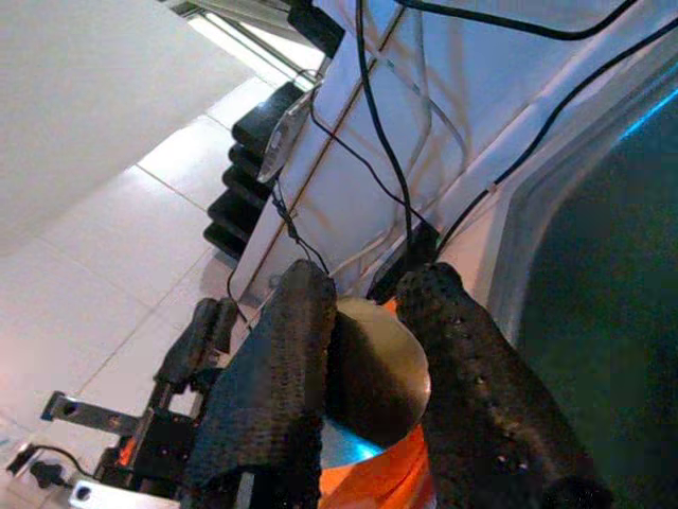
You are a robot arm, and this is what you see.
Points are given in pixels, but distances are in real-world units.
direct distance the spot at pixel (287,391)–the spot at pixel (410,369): 3 centimetres.
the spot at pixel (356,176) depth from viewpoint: 57 centimetres.
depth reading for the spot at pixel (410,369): 8 centimetres.
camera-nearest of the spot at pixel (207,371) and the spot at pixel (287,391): The spot at pixel (287,391).
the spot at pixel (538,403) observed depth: 6 centimetres.
